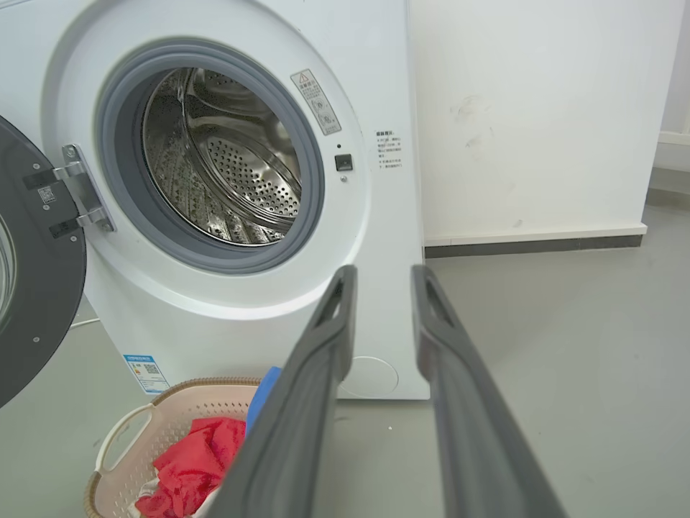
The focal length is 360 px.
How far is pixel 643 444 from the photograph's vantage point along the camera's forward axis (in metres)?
0.530

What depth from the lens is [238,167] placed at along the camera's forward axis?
2.974 feet

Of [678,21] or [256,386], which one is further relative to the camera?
[678,21]

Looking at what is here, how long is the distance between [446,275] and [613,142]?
1.926 feet

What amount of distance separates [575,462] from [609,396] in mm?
170

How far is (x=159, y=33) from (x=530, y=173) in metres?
0.928

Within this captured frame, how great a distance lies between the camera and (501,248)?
109.9cm

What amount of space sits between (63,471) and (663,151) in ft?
6.778

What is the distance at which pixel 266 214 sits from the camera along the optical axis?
93.4 centimetres

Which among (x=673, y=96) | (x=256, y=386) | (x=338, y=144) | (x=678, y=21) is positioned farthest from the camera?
(x=673, y=96)

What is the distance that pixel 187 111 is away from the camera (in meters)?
0.868

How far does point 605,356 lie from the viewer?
2.291 ft

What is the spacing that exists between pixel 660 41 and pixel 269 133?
97.6 centimetres

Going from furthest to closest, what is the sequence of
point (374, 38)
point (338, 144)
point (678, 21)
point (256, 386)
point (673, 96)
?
1. point (673, 96)
2. point (678, 21)
3. point (256, 386)
4. point (338, 144)
5. point (374, 38)

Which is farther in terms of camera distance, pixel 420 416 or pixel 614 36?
pixel 614 36

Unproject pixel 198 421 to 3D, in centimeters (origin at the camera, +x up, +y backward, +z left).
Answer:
(-28.0, -63.7, 25.3)

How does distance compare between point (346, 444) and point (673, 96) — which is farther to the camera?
point (673, 96)

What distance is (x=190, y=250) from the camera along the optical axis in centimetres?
61.6

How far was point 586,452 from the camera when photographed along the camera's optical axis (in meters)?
0.543

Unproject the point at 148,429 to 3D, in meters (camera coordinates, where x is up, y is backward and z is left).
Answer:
(-0.272, -0.588, 0.312)

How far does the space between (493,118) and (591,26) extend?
0.299 meters

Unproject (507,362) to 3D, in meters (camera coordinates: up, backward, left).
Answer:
(-0.224, -0.737, -0.350)

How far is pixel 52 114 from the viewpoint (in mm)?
527
